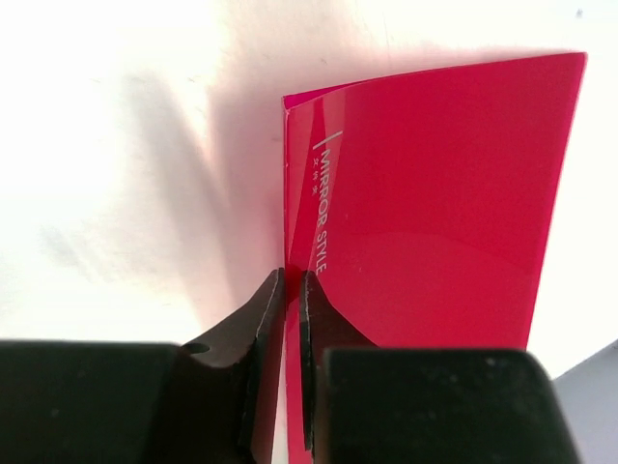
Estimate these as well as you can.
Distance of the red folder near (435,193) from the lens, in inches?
8.9
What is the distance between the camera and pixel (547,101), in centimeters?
23.8
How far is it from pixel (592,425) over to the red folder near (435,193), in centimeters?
35.5
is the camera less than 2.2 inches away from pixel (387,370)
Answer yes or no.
Yes.
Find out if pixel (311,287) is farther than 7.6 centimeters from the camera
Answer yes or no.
Yes.
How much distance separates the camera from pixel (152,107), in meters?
0.165
